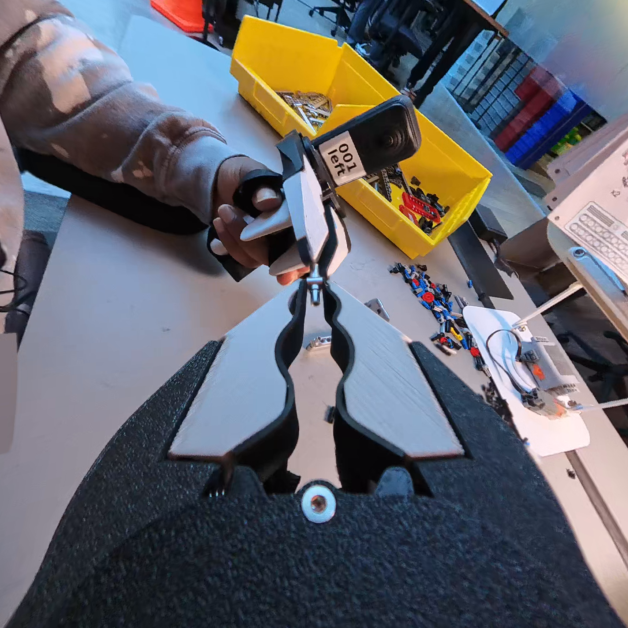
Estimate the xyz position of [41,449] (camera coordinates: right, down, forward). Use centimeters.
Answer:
(-17.0, 8.5, 18.6)

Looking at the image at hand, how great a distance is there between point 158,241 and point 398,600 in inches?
13.05

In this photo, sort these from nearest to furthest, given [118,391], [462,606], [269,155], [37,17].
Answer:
[462,606] < [118,391] < [37,17] < [269,155]

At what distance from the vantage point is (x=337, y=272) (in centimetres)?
39.1

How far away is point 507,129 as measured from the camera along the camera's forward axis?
4394 millimetres

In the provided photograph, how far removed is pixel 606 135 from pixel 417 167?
1.396 feet

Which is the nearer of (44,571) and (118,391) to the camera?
(44,571)

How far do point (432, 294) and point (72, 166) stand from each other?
1.475ft

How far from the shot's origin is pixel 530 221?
10.469ft

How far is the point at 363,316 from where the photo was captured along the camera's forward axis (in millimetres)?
109

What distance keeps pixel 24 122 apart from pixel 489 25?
375.3cm

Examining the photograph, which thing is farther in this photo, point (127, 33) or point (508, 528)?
point (127, 33)

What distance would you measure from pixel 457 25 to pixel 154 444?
406.0 centimetres

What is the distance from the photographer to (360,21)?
3.047m

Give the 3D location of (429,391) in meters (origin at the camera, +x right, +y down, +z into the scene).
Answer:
(0.031, 0.021, 0.078)

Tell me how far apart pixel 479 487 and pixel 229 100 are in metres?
0.623

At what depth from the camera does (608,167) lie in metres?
0.249

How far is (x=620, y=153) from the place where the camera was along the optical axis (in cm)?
24.5

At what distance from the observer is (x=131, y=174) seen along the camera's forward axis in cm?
28.0

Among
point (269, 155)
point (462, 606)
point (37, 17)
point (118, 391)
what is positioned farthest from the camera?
point (269, 155)

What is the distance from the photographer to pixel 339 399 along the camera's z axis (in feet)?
0.255

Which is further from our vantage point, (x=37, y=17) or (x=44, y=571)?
(x=37, y=17)

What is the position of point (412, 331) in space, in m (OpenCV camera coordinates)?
(0.133, 0.024, 0.393)
